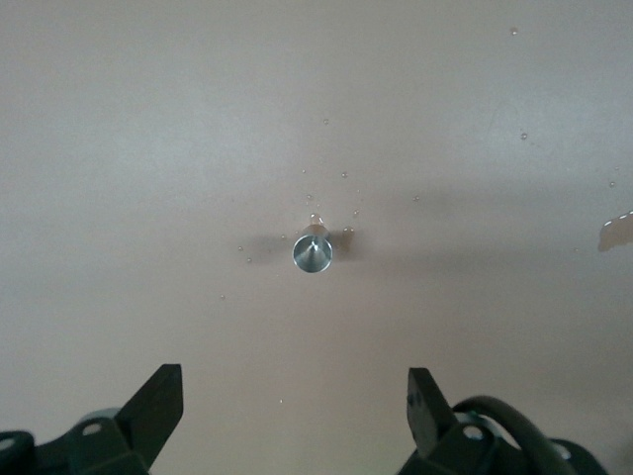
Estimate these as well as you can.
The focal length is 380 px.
range to the surface at (15, 74): 0.543m.
the surface at (560, 231) depth from viewpoint: 0.571m.
true distance the surface at (560, 231) to the surface at (446, 284): 0.186m.
distance camera to the surface at (446, 284): 0.589m.
distance from camera to the surface at (70, 139): 0.558m.
